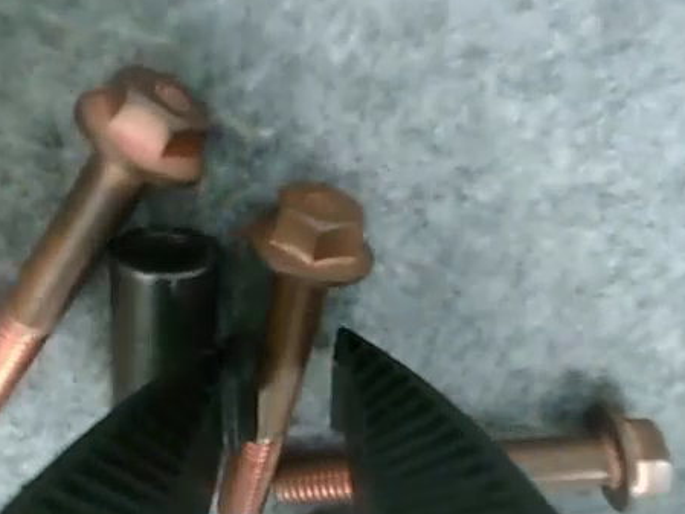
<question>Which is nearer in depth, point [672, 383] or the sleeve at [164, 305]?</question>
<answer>the sleeve at [164, 305]</answer>
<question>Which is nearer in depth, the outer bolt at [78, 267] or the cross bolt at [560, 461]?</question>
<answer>the outer bolt</answer>
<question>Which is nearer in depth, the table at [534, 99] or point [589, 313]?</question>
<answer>the table at [534, 99]</answer>
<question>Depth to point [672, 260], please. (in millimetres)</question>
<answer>approx. 132 mm</answer>
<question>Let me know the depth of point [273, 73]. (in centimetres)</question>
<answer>approx. 10.7 cm</answer>
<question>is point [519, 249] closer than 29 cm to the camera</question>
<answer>yes</answer>
